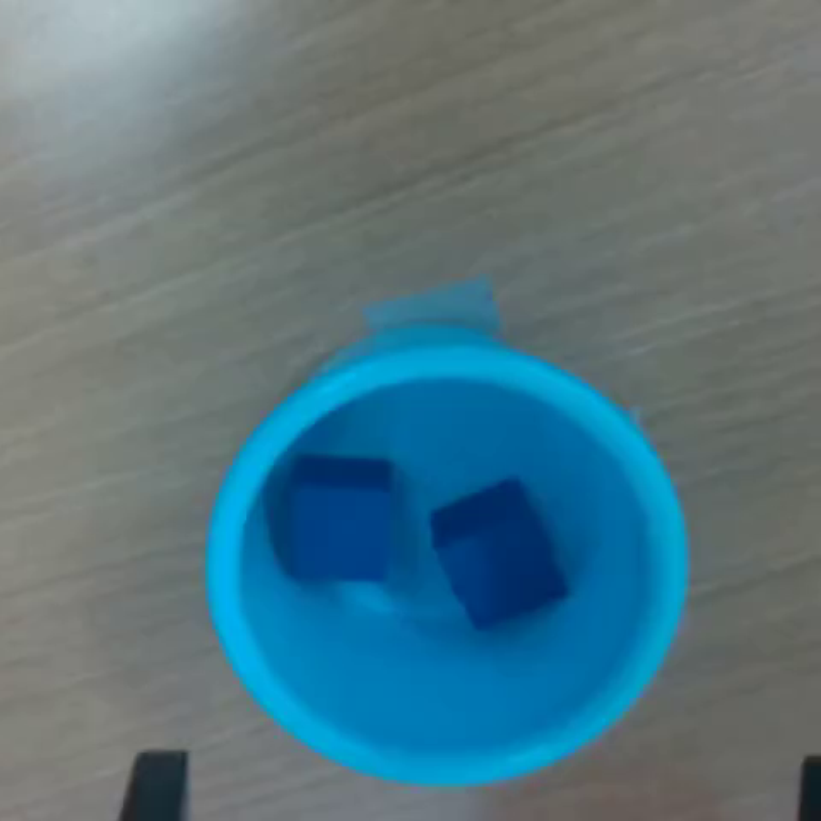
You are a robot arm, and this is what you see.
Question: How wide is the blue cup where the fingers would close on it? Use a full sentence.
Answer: Edge to edge, the blue cup spans 9.8 cm.

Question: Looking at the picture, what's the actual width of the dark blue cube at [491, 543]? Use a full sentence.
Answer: The real-world width of the dark blue cube at [491, 543] is close to 2.6 cm.

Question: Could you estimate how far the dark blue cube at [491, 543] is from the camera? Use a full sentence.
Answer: Along the camera's viewing axis, the dark blue cube at [491, 543] is 26.2 cm out.

